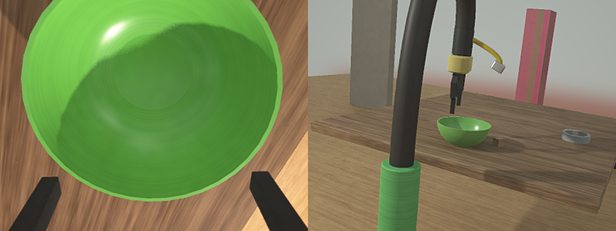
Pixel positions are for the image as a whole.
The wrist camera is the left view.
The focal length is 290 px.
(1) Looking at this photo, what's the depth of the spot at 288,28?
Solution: roughly 21.9cm
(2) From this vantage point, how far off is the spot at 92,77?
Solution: roughly 22.6cm
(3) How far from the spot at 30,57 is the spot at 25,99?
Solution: roughly 2.7cm
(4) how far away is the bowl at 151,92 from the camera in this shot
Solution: roughly 23.8cm
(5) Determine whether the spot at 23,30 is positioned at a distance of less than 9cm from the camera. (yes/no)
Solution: no
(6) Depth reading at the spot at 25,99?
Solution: roughly 17.8cm
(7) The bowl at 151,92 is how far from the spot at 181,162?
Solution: roughly 6.3cm
